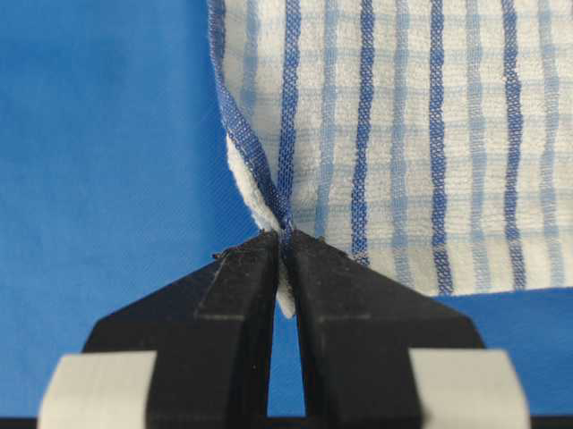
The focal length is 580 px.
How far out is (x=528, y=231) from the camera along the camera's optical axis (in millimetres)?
199

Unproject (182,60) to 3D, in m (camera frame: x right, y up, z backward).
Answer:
(-0.039, 0.063, -0.224)

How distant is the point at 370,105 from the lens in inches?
7.75

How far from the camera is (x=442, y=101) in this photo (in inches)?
7.95

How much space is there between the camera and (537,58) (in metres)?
0.20

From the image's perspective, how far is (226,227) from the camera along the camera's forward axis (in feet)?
0.72

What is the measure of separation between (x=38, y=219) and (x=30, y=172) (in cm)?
1.9

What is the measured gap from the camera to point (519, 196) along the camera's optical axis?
0.20m

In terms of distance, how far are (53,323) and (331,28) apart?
152mm

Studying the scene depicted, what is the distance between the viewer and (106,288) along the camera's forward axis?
0.22 m

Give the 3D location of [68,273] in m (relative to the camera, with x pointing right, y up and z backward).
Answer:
(-0.083, -0.020, -0.227)

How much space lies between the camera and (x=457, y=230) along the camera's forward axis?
200mm

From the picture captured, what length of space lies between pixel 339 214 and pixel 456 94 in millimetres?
59

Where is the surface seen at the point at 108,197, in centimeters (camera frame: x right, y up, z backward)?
(-6.8, 1.0, -22.6)

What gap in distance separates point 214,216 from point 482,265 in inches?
3.84

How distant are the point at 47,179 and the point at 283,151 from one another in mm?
99

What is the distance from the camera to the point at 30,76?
0.23 metres

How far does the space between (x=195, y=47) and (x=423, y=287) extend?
12.3 cm
